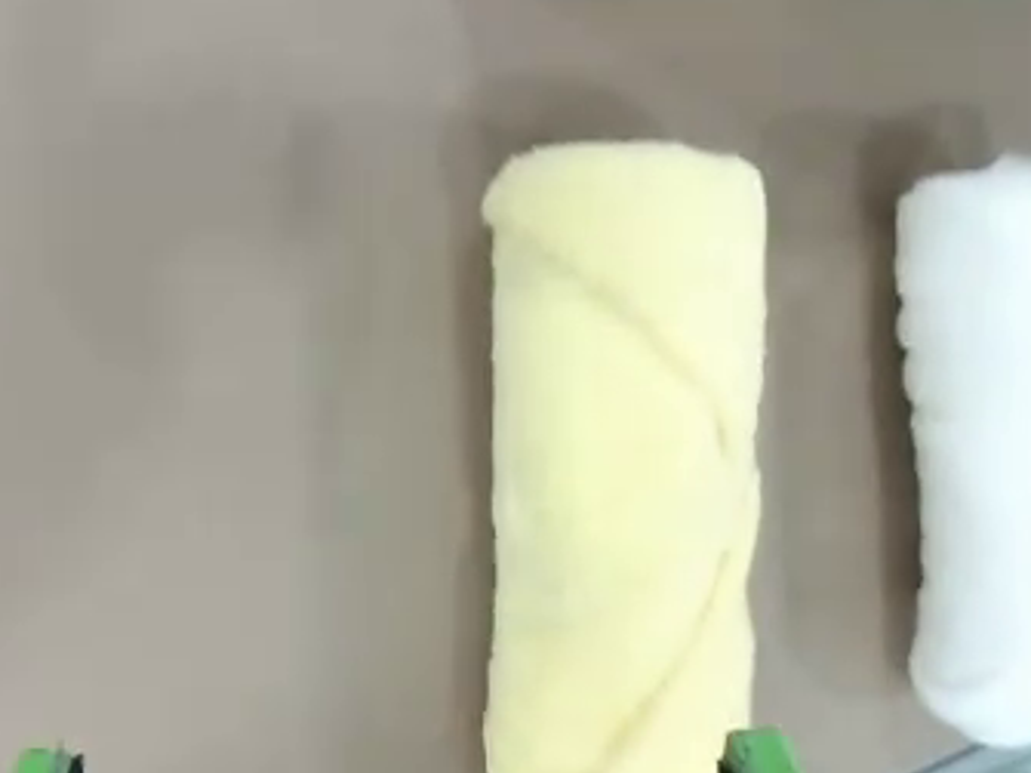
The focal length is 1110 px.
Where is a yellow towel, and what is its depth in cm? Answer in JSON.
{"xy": [626, 515], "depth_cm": 28.8}
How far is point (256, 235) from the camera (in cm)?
31.2
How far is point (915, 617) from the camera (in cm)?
40.2
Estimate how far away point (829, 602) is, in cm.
39.5
